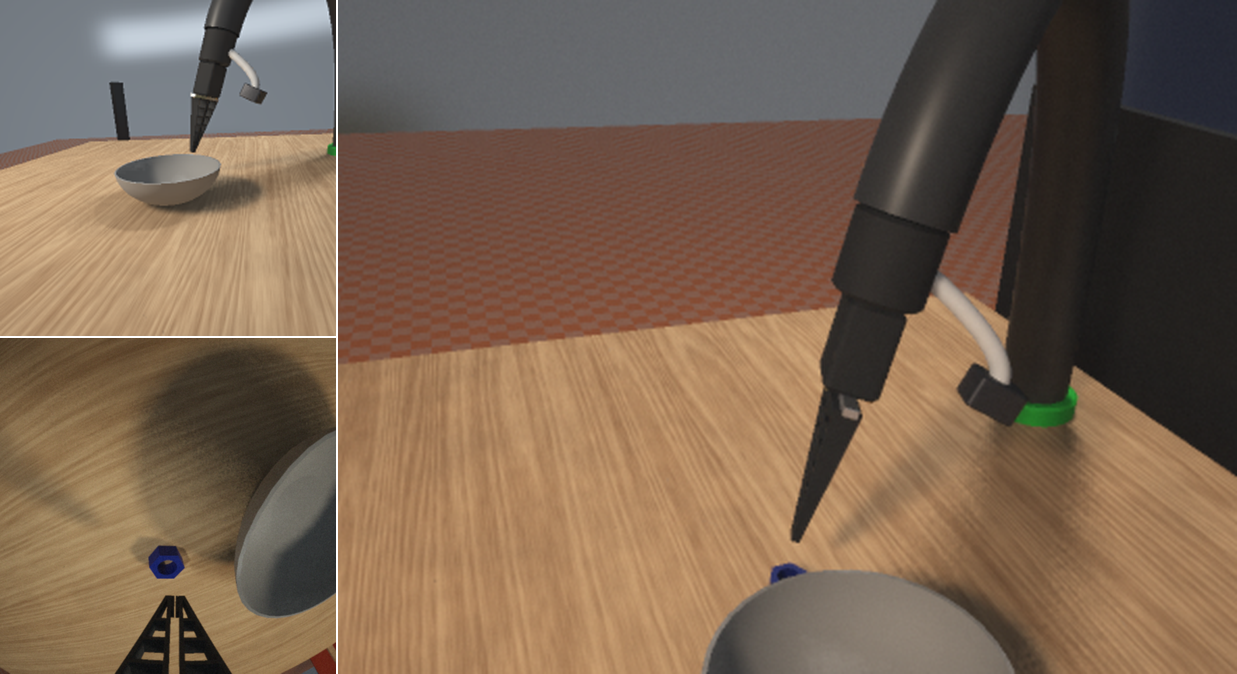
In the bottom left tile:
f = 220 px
The approach depth from the fingertips to the nut is about 44 millimeters.
Measured against the claw, the bowl lies right.
To point right at the bowl, the image-frame shift for the gripper is up.
Along where the gripper points, the separation between its tips and the bowl is 61 millimeters.
